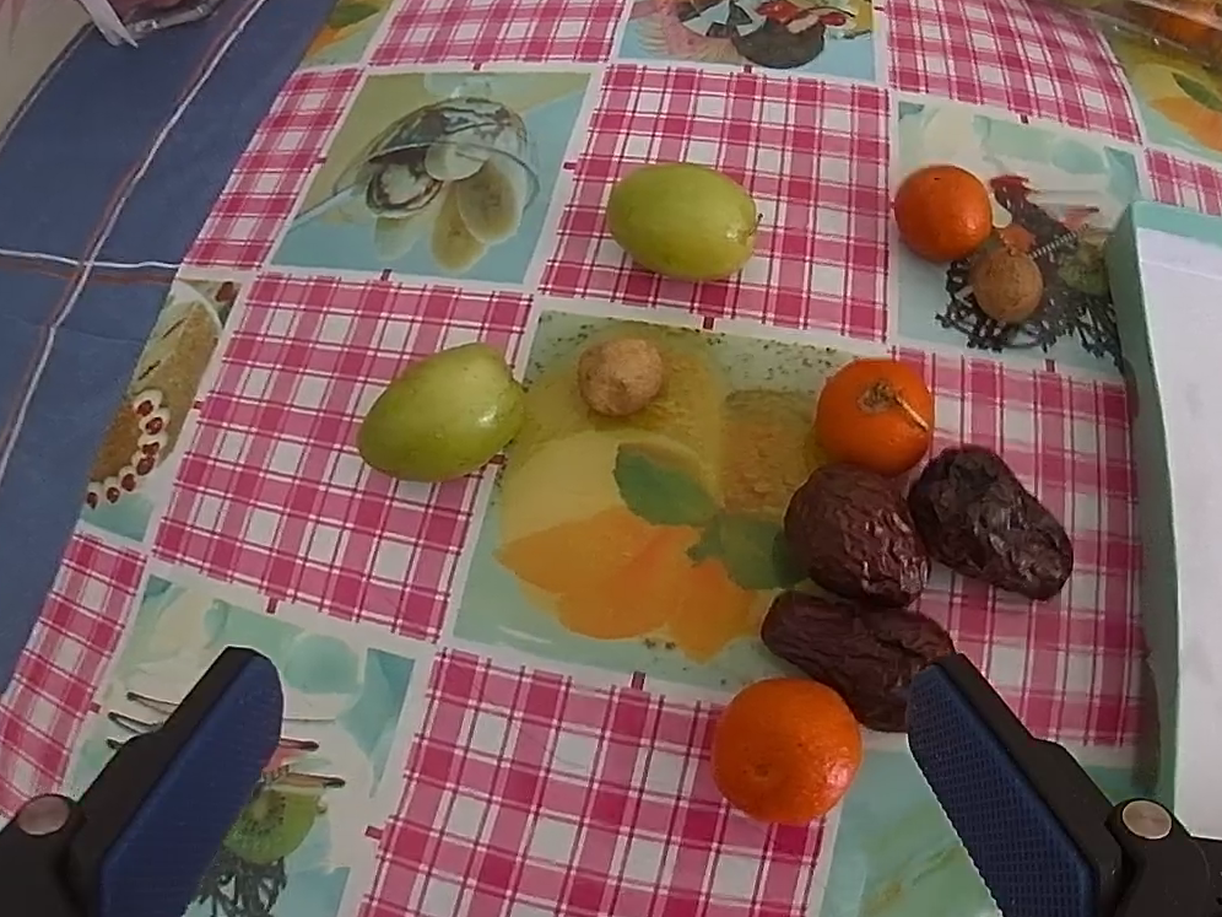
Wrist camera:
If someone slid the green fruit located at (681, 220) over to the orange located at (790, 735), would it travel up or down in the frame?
down
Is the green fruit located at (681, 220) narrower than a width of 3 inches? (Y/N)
Y
